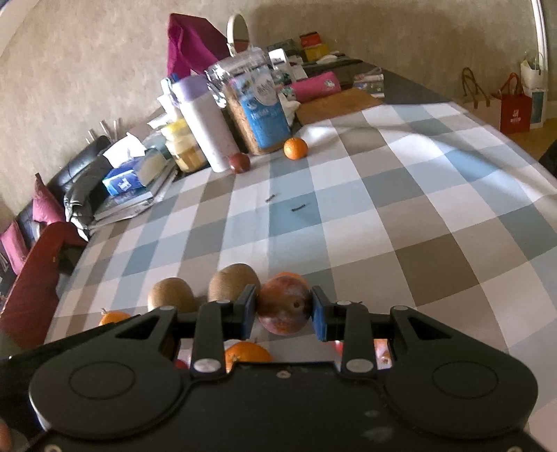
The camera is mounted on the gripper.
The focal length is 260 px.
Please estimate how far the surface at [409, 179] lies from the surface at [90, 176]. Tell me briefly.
Straight line: 95.7 centimeters.

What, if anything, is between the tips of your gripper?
A round, reddish, fruit-like object is between your gripper's fingertips.

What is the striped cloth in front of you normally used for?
Covering a table

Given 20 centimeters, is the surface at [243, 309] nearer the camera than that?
Yes

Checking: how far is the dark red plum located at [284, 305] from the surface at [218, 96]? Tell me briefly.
Roughly 37.3 centimeters in a straight line.

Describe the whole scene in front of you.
You are looking over a table covered with a striped cloth in grey, blue and white tones. Several round, fruit-like items sit near your black gripper, with two more farther back on the cloth. Containers, packages and other clutter stand along the far side of the table, with patterned curtains behind on the left.

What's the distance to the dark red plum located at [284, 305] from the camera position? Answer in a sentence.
It's roughly 12.2 centimeters from the lens.

